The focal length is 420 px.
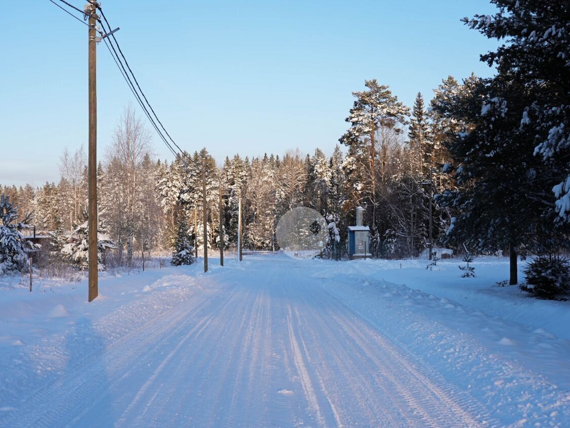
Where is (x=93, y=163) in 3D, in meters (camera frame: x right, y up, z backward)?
(-5.84, 1.53, -12.92)

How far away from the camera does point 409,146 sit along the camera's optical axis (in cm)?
4997

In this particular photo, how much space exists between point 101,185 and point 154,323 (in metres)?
41.9

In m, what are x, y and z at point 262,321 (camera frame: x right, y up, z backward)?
(-0.51, -2.44, -9.57)

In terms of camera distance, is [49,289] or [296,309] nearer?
[296,309]

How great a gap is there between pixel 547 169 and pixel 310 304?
25.7ft

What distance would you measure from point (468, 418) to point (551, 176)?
385 inches

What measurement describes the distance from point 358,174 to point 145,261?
23623 mm

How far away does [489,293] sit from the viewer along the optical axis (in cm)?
1399

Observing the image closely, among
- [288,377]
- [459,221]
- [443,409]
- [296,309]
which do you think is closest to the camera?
[443,409]

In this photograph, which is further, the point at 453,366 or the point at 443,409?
the point at 453,366

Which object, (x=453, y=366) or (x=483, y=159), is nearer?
(x=453, y=366)

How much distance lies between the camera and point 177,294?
14.9m

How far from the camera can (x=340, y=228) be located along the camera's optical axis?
55644mm

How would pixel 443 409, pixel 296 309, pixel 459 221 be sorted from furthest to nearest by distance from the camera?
pixel 459 221 > pixel 296 309 > pixel 443 409

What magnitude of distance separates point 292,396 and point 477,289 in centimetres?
1276

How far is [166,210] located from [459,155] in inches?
2393

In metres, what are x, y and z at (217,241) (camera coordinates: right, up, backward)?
(-11.44, -4.67, -71.07)

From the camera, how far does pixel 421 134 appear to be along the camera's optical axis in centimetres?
4526

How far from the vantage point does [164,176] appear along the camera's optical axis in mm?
71939

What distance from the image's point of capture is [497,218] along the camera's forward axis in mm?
12735

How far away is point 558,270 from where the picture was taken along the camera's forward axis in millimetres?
12622

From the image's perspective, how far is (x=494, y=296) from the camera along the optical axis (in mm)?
13366
